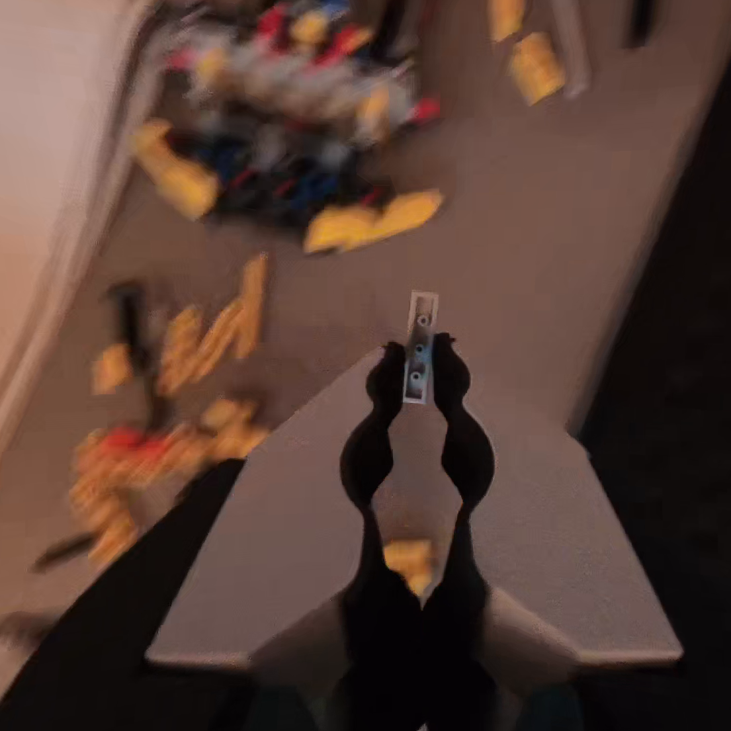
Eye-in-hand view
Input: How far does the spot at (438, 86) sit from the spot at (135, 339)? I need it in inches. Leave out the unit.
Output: 6.4
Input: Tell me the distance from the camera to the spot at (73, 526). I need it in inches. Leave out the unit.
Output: 8.8
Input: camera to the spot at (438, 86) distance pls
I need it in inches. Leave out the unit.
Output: 9.1
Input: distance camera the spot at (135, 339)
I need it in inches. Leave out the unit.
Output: 8.9
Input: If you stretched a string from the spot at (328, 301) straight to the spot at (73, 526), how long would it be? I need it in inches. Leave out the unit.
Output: 5.4
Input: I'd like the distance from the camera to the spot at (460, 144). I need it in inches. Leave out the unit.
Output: 8.9
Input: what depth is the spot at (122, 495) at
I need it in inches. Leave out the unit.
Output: 8.8
